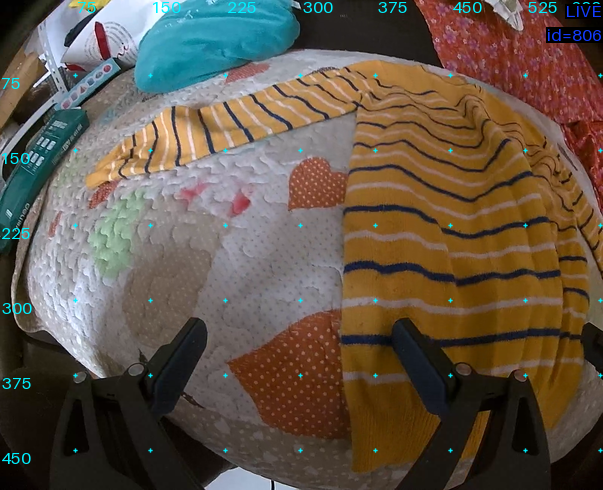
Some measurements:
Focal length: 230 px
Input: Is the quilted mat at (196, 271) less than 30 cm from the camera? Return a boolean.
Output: True
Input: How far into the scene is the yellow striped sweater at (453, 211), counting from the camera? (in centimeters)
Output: Around 14.2 cm
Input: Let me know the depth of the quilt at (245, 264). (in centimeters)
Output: Around 15.2 cm
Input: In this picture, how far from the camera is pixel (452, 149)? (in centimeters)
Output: Around 16.9 cm
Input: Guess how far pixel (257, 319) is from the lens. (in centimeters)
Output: Around 13.7 cm
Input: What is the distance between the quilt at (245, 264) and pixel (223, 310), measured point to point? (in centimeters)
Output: Around 3.4 cm
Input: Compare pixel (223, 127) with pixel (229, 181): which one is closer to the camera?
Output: Pixel (229, 181)
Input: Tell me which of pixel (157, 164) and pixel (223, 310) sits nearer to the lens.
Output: Pixel (223, 310)
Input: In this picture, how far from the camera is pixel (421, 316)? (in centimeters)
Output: Around 11.3 cm
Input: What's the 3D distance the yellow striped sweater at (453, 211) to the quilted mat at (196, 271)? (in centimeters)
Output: Around 19.1 cm
